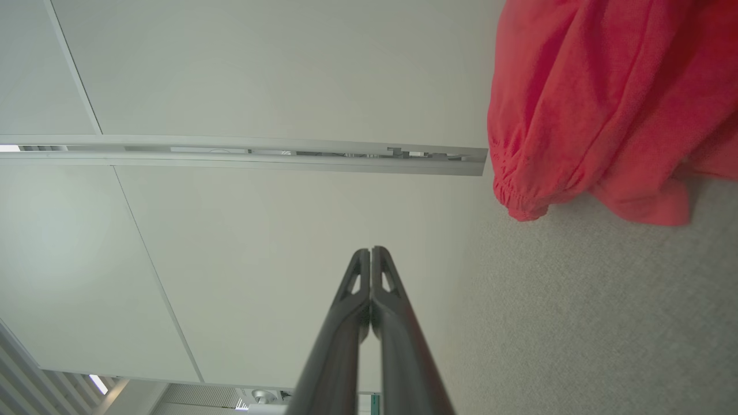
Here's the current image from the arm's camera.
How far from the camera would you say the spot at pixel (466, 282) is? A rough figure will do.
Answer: I'd estimate 43 centimeters.
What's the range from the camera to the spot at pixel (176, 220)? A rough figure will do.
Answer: It's roughly 83 centimeters from the lens.
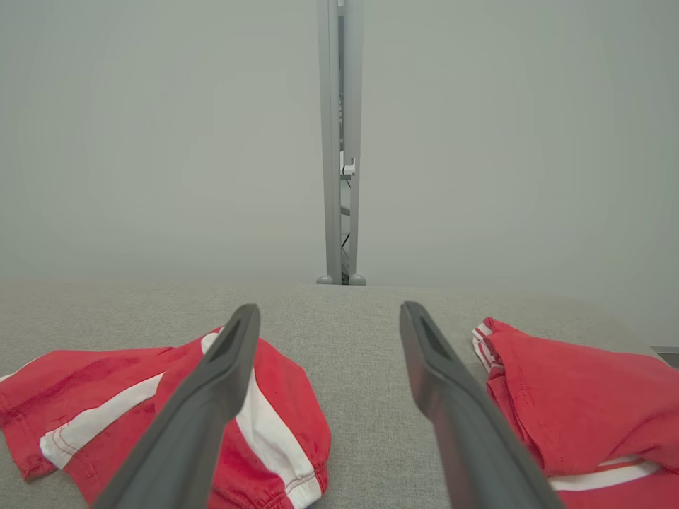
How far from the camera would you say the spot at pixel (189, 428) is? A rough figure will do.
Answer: I'd estimate 6 centimeters.
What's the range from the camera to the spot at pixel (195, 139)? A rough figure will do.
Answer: It's roughly 72 centimeters from the lens.
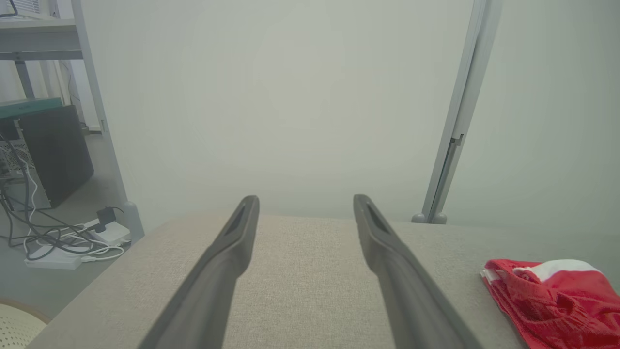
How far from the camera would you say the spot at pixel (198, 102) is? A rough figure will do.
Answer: I'd estimate 64 centimeters.
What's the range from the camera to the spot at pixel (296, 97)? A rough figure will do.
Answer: It's roughly 64 centimeters from the lens.
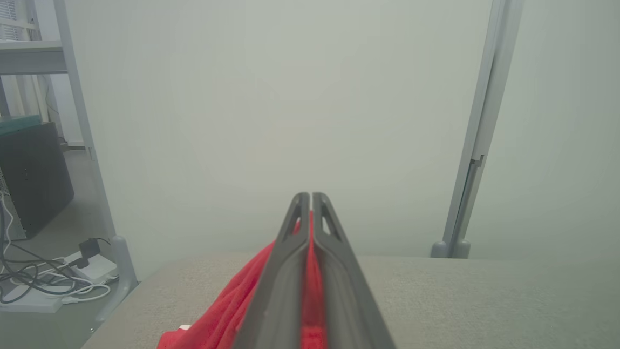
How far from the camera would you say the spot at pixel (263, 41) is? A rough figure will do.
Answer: I'd estimate 61 centimeters.
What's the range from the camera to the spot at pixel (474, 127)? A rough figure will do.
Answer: It's roughly 67 centimeters from the lens.
